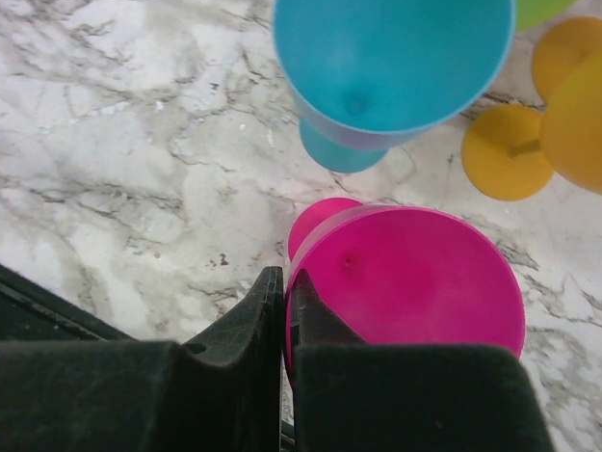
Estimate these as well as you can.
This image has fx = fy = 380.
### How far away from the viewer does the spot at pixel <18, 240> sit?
That's 30.7 centimeters.

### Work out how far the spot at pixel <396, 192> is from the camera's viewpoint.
Around 29.7 centimeters.

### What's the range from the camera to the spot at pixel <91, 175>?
Estimated at 30.4 centimeters.

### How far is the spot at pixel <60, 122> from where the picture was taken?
Somewhere near 30.3 centimeters.

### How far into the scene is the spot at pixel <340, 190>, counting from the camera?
That's 29.8 centimeters.

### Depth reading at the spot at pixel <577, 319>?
I'd say 29.6 centimeters.

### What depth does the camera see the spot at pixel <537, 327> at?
Roughly 29.7 centimeters.

